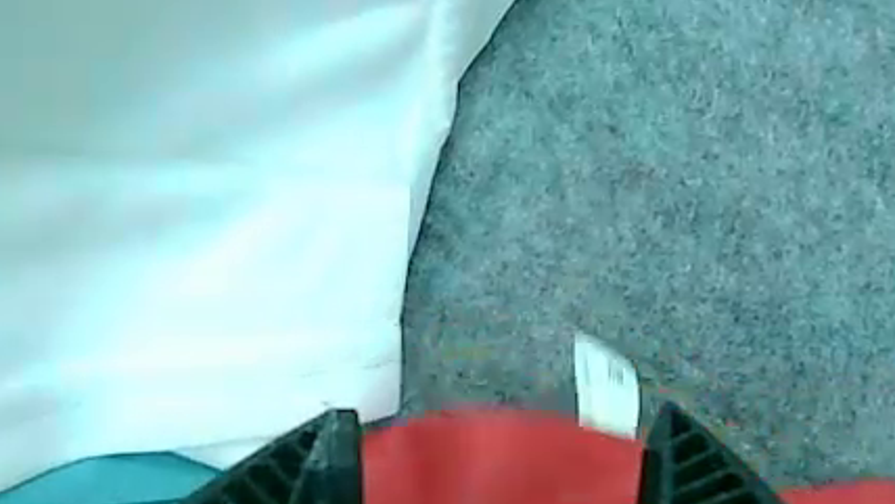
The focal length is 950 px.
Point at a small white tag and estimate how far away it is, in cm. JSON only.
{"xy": [603, 375], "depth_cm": 19.6}
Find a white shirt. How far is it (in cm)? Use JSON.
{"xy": [111, 57], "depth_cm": 13.8}
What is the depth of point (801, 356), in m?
0.20
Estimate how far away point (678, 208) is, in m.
0.20
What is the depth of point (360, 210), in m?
0.16
